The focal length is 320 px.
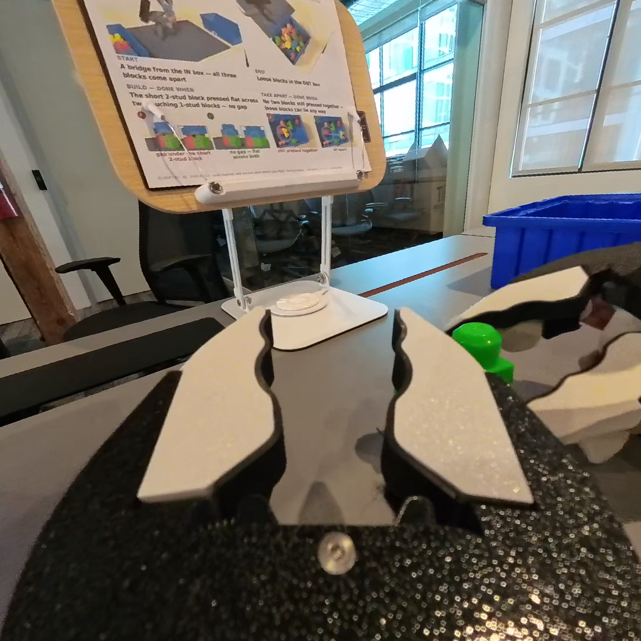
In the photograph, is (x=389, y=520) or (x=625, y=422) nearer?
(x=625, y=422)

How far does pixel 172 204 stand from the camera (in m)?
0.325

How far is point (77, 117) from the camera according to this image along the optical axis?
287.0 centimetres

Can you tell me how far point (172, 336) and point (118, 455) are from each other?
37.4 centimetres

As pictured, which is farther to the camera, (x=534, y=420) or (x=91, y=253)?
(x=91, y=253)

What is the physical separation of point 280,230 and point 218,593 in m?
3.335

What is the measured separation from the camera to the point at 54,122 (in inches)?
110.23

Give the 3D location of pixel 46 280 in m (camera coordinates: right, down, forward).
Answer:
(-1.595, -0.225, 1.942)

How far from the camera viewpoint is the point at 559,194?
343.7 centimetres

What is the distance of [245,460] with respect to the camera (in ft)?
0.219

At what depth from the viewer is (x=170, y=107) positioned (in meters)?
0.322

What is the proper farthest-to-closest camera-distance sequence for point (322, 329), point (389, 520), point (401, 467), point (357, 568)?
1. point (322, 329)
2. point (389, 520)
3. point (401, 467)
4. point (357, 568)

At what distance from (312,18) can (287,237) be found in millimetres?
2773

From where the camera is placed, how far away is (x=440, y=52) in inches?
157.61

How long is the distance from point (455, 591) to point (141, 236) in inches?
71.92

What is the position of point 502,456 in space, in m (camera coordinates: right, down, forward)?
(0.040, 0.030, 0.066)

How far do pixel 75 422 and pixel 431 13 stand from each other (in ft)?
17.889

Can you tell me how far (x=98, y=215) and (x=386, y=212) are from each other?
3.068 metres

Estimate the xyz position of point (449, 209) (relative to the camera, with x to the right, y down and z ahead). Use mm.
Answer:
(1681, -1427, 4090)

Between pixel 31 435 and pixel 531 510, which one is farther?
pixel 31 435

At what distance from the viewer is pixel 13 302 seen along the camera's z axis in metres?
3.011

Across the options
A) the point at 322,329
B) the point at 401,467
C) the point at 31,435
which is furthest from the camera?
the point at 322,329

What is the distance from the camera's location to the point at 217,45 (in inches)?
13.53
